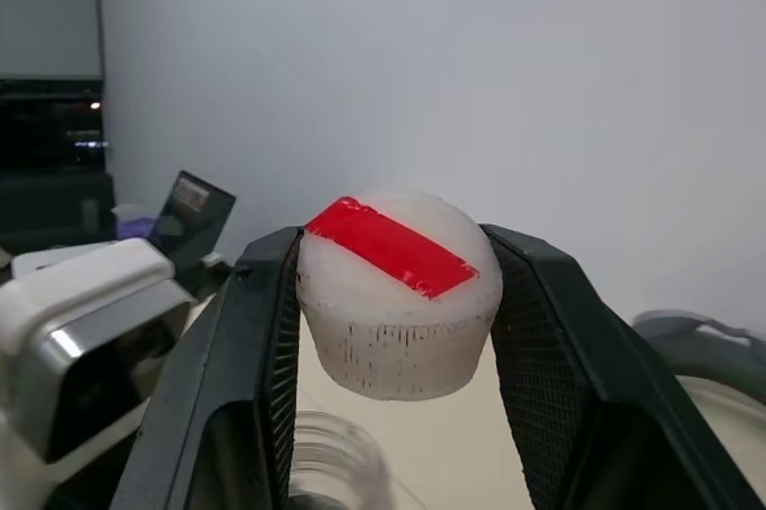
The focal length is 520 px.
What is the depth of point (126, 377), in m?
0.129
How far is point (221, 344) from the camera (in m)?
0.065
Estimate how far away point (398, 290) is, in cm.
7.8
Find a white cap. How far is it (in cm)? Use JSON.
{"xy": [398, 291], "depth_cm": 7.8}
